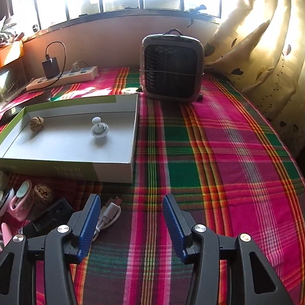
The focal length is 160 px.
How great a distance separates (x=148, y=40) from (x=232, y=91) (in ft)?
0.940

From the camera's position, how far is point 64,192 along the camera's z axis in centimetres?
15.9

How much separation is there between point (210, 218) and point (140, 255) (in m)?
0.079

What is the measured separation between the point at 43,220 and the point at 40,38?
0.687 meters

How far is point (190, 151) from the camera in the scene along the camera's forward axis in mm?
211

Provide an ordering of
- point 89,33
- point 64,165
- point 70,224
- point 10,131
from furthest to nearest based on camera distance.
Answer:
point 89,33 → point 10,131 → point 64,165 → point 70,224

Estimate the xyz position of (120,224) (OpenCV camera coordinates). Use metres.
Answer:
(-0.030, 0.070, 0.140)

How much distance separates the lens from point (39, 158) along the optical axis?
191 millimetres

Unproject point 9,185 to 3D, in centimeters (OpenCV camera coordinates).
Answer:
(-20.1, 4.7, 15.3)

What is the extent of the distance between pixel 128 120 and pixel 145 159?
0.086 meters

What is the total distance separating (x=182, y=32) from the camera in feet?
1.378

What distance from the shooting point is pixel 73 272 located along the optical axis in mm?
101

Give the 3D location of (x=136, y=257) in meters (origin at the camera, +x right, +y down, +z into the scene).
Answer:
(-0.011, 0.093, 0.119)

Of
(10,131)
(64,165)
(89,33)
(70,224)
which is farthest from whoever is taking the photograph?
(89,33)

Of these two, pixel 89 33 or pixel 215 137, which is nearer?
pixel 215 137

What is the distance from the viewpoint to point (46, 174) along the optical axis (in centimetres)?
16.5

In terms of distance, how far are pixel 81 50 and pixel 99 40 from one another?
0.082m

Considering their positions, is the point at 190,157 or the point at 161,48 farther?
the point at 161,48

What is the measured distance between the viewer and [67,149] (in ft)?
0.671

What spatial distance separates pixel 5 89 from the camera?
382 mm

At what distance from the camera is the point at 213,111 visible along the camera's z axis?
296mm

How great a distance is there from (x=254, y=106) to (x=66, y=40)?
2.171 ft

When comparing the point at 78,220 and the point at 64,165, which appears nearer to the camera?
the point at 78,220
